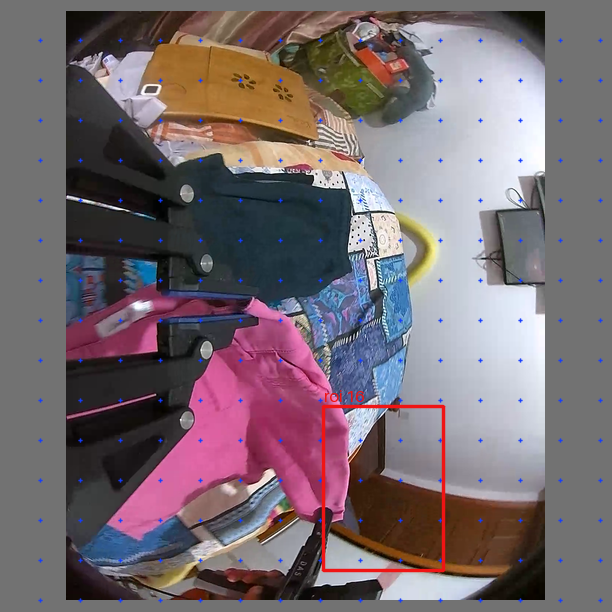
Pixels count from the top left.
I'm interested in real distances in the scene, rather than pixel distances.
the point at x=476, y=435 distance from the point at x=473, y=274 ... 47 inches.
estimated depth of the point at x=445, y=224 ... 42 inches.
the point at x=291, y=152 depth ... 17 inches.
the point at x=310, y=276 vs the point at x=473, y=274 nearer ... The point at x=310, y=276.
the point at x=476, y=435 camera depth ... 44 inches.
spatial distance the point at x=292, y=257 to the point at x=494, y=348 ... 53 inches.
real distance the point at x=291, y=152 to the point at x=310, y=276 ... 13 inches.
